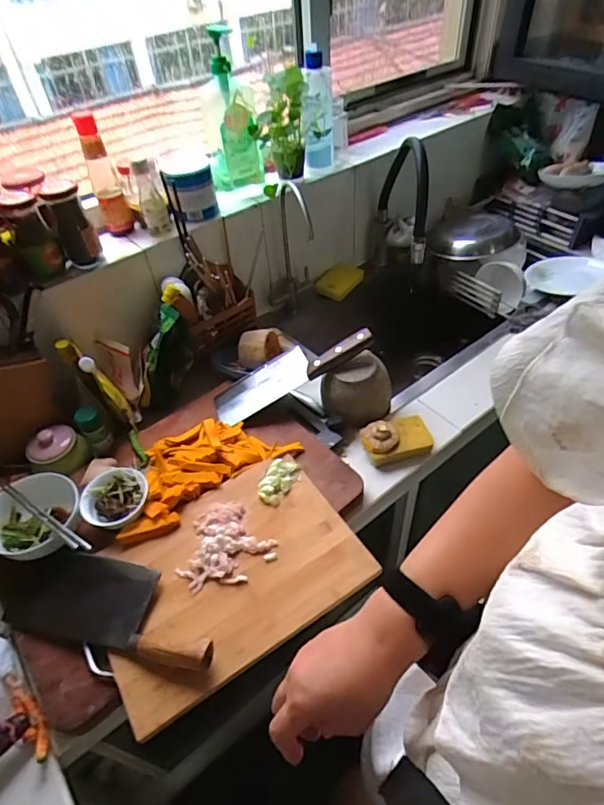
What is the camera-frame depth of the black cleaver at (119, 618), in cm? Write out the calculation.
Edge pixels: (0, 588), (212, 643)
Actual size across the view ≈ 27.8 cm
Size in pixels = √((212 - 0)² + (643 - 588)²) = 219 px
Focal length ≈ 480 px
Depth = focal length · actual size / size in pixels = 480 · 27.8 / 219 = 60.9 cm
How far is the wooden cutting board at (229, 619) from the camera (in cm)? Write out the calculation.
Edge pixels: (115, 680), (342, 518)
Actual size across the view ≈ 37.5 cm
Size in pixels = √((342 - 115)² + (680 - 518)²) = 279 px
Depth = focal length · actual size / size in pixels = 480 · 37.5 / 279 = 64.5 cm
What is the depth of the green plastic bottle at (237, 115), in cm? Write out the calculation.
Edge pixels: (217, 23), (240, 187)
Actual size across the view ≈ 30.1 cm
Size in pixels = √((240 - 217)² + (187 - 23)²) = 166 px
Depth = focal length · actual size / size in pixels = 480 · 30.1 / 166 = 87.0 cm
